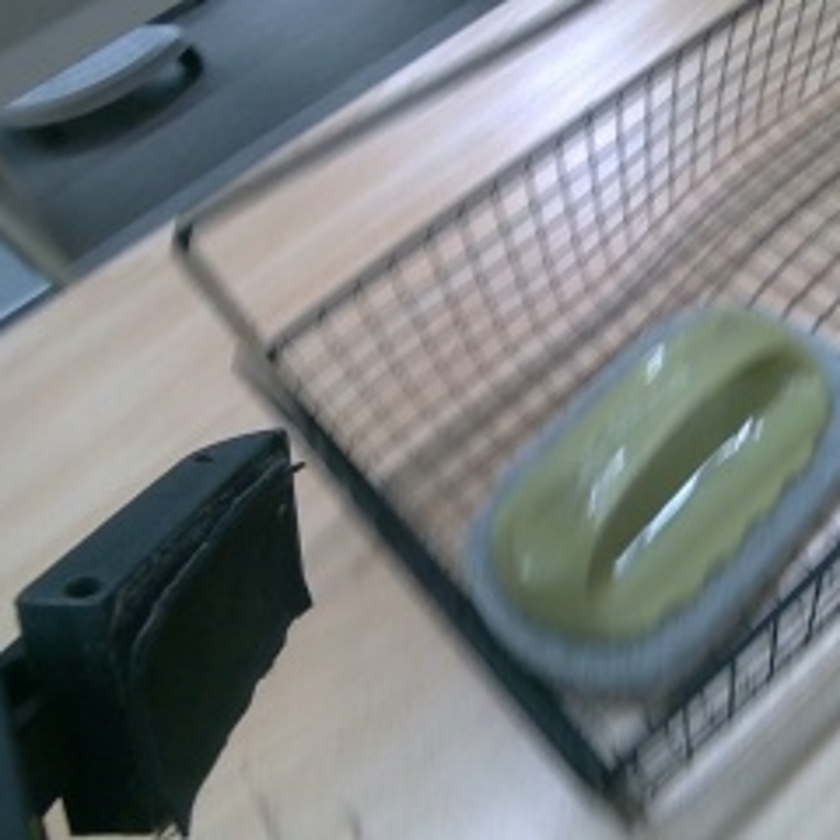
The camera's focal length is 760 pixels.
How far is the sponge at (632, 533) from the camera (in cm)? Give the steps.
Physical size ≈ 12.9 cm
Edges: (513, 653), (822, 344)
Apparent size = √((822 − 513)² + (653 − 344)²) = 437 px
Depth = focal length × physical size ÷ apparent size = 760 × 12.9 ÷ 437 = 22.4 cm
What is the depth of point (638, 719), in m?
0.21
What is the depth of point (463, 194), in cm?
34.6
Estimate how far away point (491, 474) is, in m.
0.26
